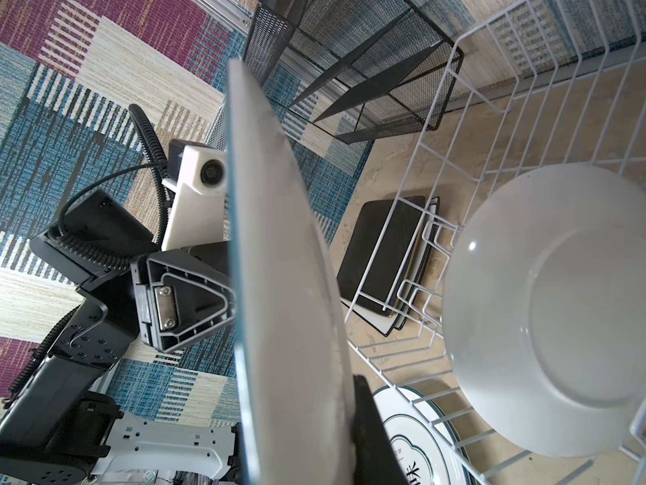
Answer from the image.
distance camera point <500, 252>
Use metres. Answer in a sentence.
Seen from the camera, point <500, 252> lies at a depth of 0.169 m.
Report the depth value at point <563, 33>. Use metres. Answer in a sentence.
The distance between the camera and point <563, 33> comes out to 0.337 m.
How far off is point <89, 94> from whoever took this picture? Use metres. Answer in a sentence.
In this image, the depth of point <89, 94> is roughly 0.600 m.
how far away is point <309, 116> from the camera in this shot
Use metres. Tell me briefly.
Point <309, 116> lies at roughly 0.772 m from the camera.
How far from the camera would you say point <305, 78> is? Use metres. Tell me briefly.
From the lens, point <305, 78> is about 0.743 m away.
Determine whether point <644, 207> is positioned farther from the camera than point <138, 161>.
no
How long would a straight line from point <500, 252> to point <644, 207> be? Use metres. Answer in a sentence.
In the real scene, point <500, 252> and point <644, 207> are separated by 0.102 m, point to point.
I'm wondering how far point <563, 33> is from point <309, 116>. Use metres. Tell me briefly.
As the crow flies, point <309, 116> to point <563, 33> is 0.564 m.
